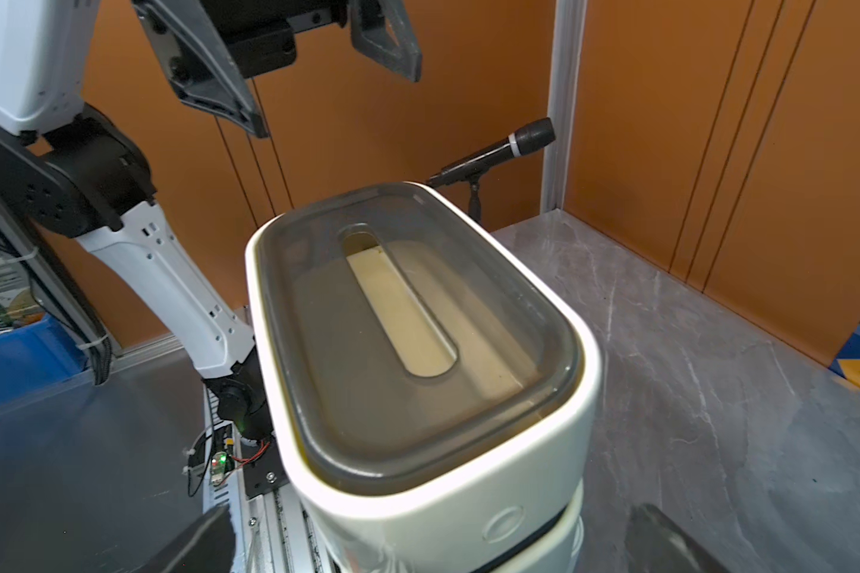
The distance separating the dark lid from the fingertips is 2.7 inches.
